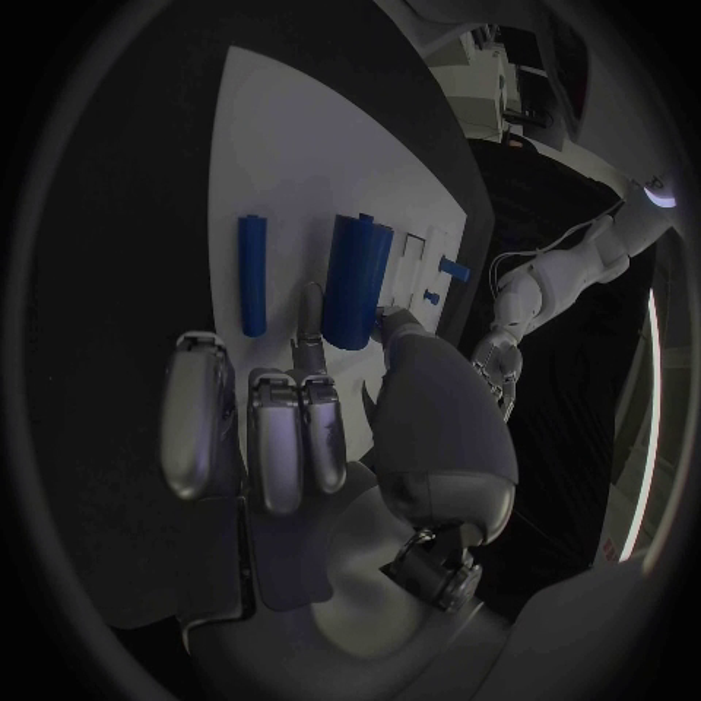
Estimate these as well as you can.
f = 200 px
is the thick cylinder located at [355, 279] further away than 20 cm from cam No
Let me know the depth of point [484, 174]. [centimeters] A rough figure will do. 90 cm
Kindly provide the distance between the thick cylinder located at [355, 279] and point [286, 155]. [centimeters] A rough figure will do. 7 cm
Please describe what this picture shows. A metallic robotic hand reaches toward blue cylindrical objects on a pale board, with a light-coloured robotic arm visible to the right against dark surroundings.
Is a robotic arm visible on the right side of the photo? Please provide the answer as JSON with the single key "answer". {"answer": "yes"}
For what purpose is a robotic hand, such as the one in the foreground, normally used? It is normally used for grasping and manipulating objects.
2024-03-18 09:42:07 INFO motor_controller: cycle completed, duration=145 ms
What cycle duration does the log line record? 145 ms
